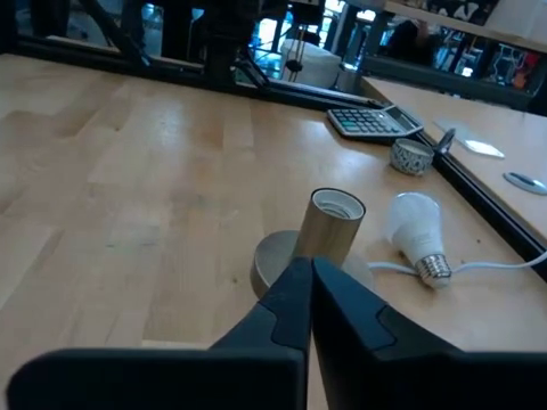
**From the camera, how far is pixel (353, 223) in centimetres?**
25.2 cm

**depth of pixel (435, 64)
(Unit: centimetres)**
258.0 cm

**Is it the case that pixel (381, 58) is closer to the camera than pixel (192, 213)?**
No

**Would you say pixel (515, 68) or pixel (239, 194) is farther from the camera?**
Pixel (515, 68)

